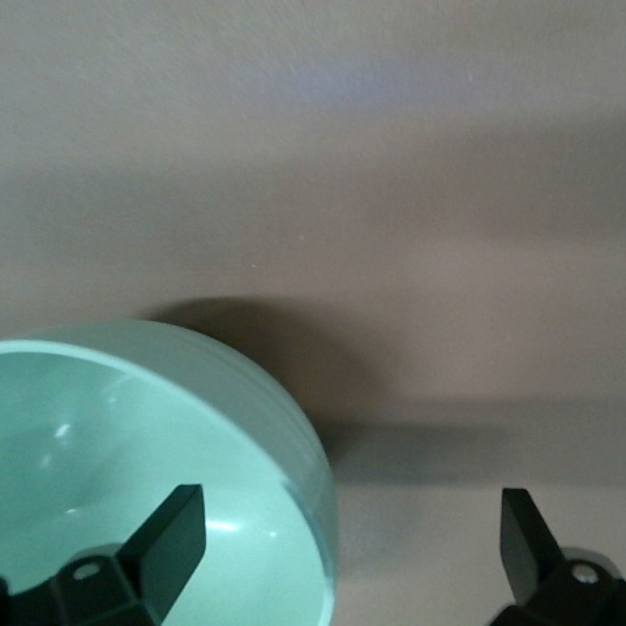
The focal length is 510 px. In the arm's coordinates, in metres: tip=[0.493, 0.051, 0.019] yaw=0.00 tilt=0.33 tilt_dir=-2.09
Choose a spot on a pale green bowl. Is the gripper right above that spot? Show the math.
Pale green bowl: at (98, 416)
Where the gripper would land: (357, 498)
Error right in the image ≈ -0.100 m
Error up in the image ≈ 0.013 m
Image right, in the arm's axes = (cos(yaw), sin(yaw)) = (cos(0.00), sin(0.00)) = (1.000, 0.000)
Image up, in the arm's axes = (-sin(yaw), cos(yaw)) = (0.000, 1.000)
Move = error right × image right + error up × image up = -0.100 × (1.000, 0.000) + 0.013 × (0.000, 1.000) = (-0.100, 0.013) m
Target = tip + move = (0.493, 0.051) + (-0.100, 0.013) = (0.393, 0.064) m
Length of the move = √((-0.100)² + 0.013²) = 0.101 m
Lined up (within 0.02 m)? 0.101 ≥ 0.02, so no
